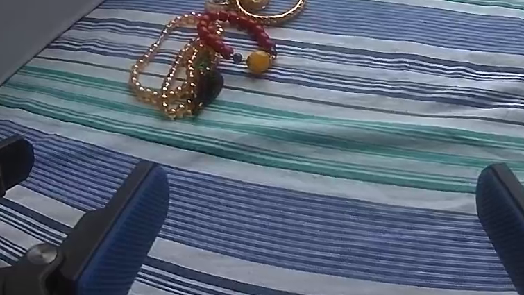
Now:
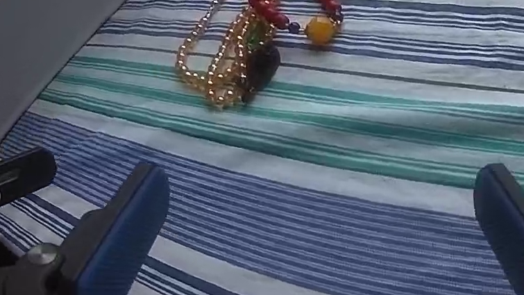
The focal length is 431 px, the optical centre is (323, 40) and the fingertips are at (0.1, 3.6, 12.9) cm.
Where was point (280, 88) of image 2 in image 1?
[224, 105]
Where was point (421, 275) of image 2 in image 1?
[350, 248]
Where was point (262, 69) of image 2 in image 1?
[209, 89]
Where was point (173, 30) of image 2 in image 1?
[124, 52]
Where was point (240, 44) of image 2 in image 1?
[191, 67]
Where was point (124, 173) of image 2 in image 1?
[86, 172]
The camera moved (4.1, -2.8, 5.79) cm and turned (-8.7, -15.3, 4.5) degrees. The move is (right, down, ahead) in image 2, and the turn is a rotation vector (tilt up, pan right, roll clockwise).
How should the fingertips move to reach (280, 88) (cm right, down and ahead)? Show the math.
Match in image 1: (224, 105)
Lens distortion: small
Corrected for the turn = (224, 105) rotated by (8.7, 15.3, -4.5) degrees = (344, 41)
Disparity in x = 344 − 280 = 64 px
Pixels from centre = 344 − 323 = 21 px
Depth = (focal length × move right − pixels from centre × move ahead) / disparity = (431 × 4.1 − 21 × 5.79) / 64 = (1767.1 − 121.59) / 64 = 1645.51 / 64 = 25.7 cm
Right of the camera = (x − centre x) × depth / focal length = (280 − 323) × 25.7 / 431 = -2.6 cm
Down from the camera = (y − centre y) × depth / focal length = (88 − 40) × 25.7 / 431 = 2.9 cm
Offset = (right, down, depth) − fingertips = (-2.6, 2.9, 25.7) − (0.1, 3.6, 12.9) = (-2.7, -0.7, 12.8) cm
Between the fingers? no
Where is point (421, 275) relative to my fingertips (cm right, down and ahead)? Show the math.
Match in image 1: (350, 248)
Lens distortion: too large to triangulate
Depth by eye ≈ 18.1 cm
Right of the camera ≈ 4.7 cm
Down from the camera ≈ 11.3 cm
Offset = (right, down, depth) − fingertips = (4.7, 11.3, 18.1) − (0.1, 3.6, 12.9) = (4.6, 7.7, 5.2) cm
Between the fingers? no
